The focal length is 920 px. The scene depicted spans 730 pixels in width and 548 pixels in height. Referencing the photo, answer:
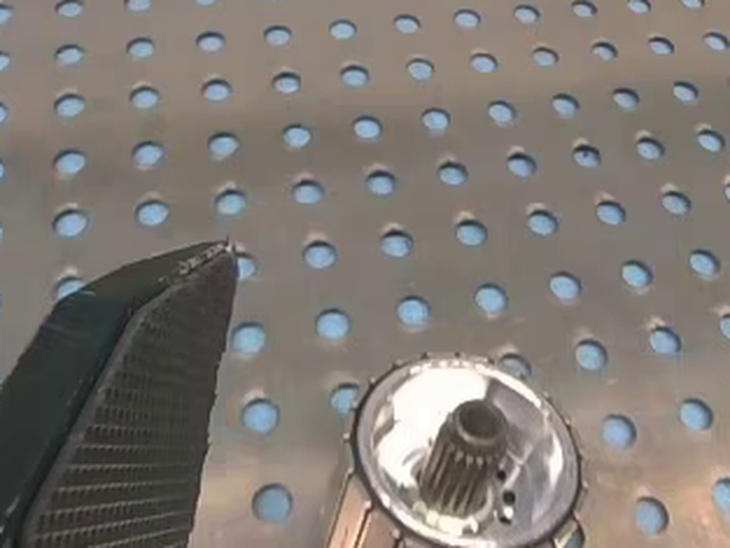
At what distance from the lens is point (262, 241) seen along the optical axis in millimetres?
192

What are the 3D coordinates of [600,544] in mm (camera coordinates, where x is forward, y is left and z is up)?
(163, -41, -47)

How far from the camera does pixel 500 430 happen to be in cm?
14.0

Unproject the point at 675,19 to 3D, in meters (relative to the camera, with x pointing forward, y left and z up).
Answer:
(0.238, -0.084, 0.069)

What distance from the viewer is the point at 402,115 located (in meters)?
0.21

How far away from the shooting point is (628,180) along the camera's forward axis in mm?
207

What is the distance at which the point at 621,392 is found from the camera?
17.9cm

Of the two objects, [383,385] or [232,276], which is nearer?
[232,276]

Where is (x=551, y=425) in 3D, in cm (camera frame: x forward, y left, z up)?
(14.9, -3.0, -2.4)

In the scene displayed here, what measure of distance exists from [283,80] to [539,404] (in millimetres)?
108

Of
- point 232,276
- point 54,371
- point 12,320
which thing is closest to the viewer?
point 54,371

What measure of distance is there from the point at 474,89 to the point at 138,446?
6.25 inches

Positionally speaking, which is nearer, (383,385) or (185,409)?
(185,409)

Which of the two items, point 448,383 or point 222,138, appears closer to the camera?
point 448,383

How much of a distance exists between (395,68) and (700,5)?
3.68 inches

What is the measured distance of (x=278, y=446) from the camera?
0.17 m

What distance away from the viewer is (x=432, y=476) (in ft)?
0.46

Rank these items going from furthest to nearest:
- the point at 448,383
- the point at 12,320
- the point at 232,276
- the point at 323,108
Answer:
the point at 323,108 → the point at 12,320 → the point at 448,383 → the point at 232,276

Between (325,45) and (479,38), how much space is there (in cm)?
3.9

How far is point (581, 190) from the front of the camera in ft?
0.67

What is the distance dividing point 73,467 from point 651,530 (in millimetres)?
125

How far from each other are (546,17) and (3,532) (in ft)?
0.67

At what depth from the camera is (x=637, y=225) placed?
0.20 meters
